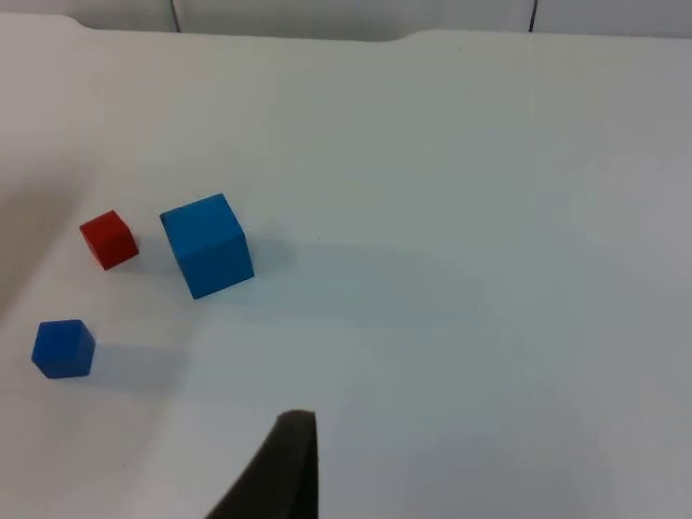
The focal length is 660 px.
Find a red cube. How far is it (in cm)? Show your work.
Location: (109, 239)
Opposite edges: (98, 216), (121, 262)
Size in the image = sqrt((121 - 98)^2 + (262 - 216)^2) = 51 px
Real size: about 3.9 cm
Depth = focal length * real size / size in the image = 660 * 3.9 / 51 = 50.5 cm
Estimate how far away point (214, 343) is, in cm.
46.7
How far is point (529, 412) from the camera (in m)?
0.424
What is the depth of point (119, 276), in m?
0.511
